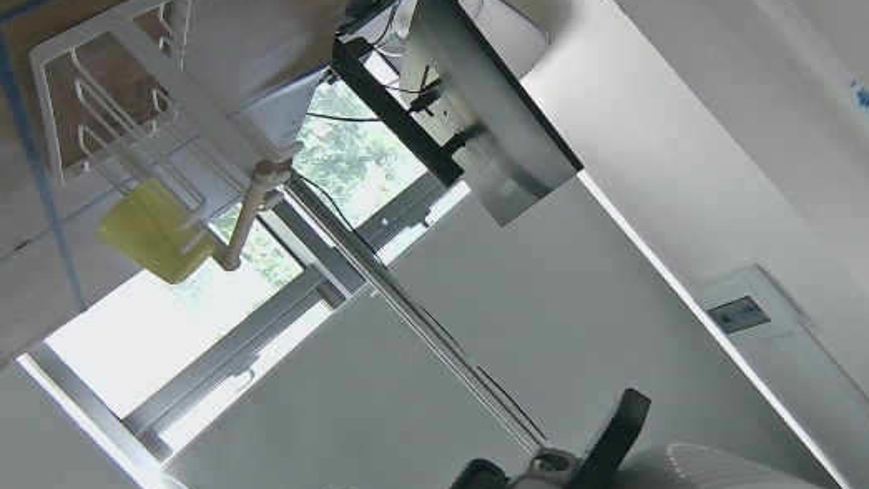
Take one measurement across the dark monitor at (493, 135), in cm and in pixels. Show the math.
True size: about 31.7 cm
Opposite edges: (410, 25), (542, 199)
Size in the image = sqrt((542 - 410)^2 + (199 - 25)^2) = 218 px
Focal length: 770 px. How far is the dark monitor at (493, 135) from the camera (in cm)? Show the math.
Depth = focal length * true size / size in the image = 770 * 31.7 / 218 = 112.0 cm
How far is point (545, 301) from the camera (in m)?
2.832
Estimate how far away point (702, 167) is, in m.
2.495
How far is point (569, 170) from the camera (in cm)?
101.9
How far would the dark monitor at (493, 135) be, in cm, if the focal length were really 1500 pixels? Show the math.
Depth = focal length * true size / size in the image = 1500 * 31.7 / 218 = 218.1 cm
